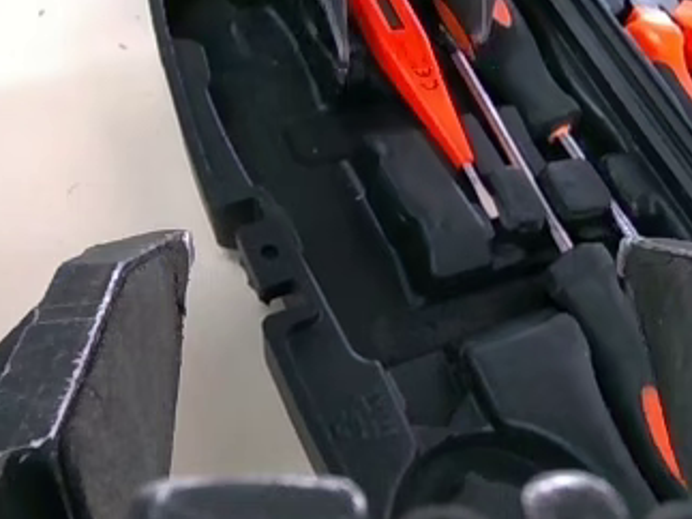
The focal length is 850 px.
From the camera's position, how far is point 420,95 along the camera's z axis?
258mm

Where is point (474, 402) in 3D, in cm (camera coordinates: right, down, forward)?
(3.2, 3.6, 21.3)

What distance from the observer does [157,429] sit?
0.276 feet

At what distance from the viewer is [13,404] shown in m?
0.064

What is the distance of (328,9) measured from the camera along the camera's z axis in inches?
9.75

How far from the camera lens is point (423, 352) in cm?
22.7

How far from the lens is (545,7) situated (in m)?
0.290

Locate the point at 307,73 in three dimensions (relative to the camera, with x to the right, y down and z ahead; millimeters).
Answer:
(-12, -61, 274)

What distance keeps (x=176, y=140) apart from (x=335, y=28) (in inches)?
2.35

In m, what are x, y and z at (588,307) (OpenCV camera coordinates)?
(0.066, 0.013, 0.228)

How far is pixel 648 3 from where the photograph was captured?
0.299 m

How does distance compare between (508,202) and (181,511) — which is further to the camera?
(508,202)

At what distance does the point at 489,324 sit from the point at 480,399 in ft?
0.099

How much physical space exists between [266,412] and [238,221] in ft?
0.173

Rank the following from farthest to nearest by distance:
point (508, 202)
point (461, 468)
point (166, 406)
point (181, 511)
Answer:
1. point (508, 202)
2. point (461, 468)
3. point (166, 406)
4. point (181, 511)

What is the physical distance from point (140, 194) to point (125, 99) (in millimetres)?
38

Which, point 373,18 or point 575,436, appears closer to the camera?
point 575,436

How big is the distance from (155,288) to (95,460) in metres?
0.025

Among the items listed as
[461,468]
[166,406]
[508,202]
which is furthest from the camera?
[508,202]

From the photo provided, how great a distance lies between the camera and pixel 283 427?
0.217 metres

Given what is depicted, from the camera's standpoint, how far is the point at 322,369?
0.692 feet

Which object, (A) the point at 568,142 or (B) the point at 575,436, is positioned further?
(A) the point at 568,142

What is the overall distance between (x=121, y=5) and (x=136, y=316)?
0.237 meters
